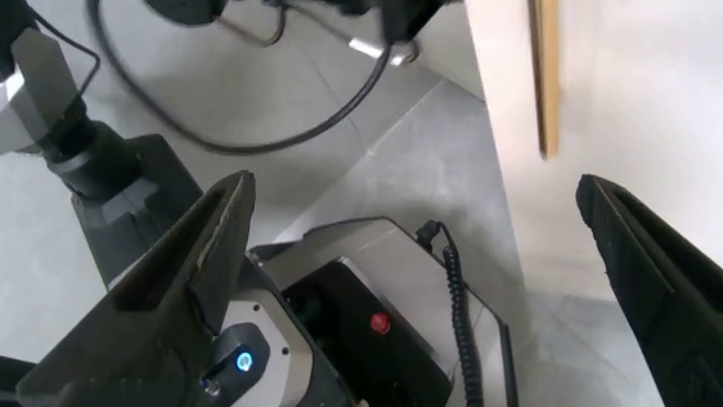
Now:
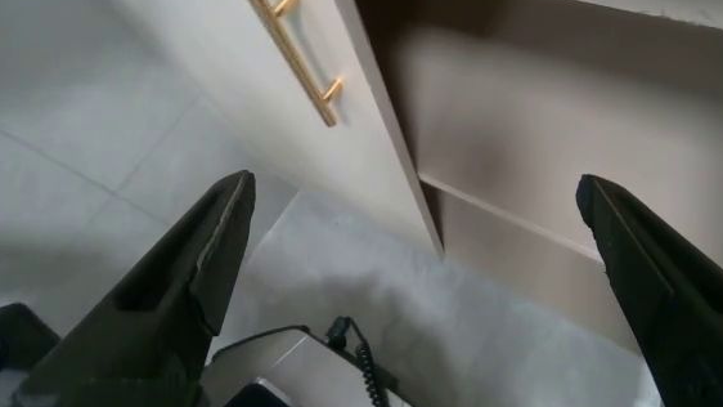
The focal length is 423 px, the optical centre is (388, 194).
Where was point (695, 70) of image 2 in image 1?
out of view
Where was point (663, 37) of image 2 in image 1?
out of view
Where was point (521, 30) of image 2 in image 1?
out of view
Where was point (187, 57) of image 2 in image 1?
out of view
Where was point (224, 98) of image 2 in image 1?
out of view
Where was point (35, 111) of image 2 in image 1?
out of view
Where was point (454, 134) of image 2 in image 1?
out of view
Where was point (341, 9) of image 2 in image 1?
out of view
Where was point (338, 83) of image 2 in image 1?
out of view
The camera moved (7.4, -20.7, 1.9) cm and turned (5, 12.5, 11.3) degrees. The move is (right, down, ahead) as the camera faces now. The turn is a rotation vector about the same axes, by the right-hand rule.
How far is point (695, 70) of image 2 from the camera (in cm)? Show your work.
Match in image 1: out of view, so can't triangulate
Depth by eye ≈ 48.4 cm
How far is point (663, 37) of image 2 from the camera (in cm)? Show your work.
Match in image 1: out of view, so can't triangulate
Depth by eye ≈ 51.1 cm
